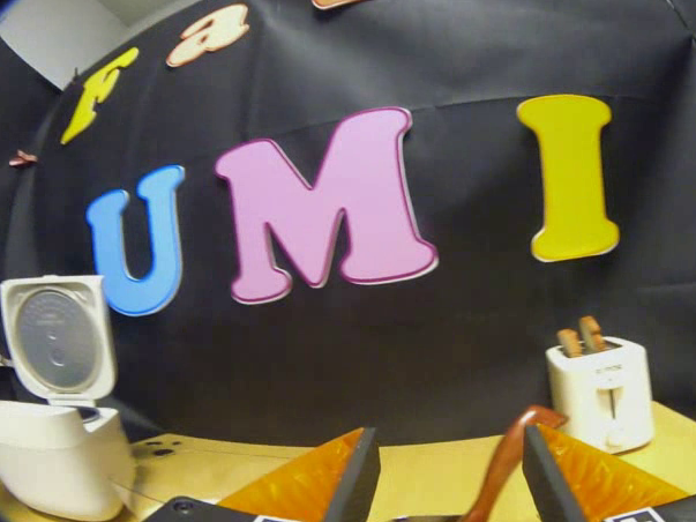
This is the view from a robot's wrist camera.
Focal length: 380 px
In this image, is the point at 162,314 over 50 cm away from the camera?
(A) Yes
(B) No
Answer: A
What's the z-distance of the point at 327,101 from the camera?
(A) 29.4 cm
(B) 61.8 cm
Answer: B
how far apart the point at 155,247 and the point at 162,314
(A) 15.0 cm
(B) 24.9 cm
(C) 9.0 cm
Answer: A
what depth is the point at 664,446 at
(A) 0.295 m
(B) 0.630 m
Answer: A
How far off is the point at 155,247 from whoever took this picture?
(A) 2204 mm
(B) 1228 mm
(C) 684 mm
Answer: C
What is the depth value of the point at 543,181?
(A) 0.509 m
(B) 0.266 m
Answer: A
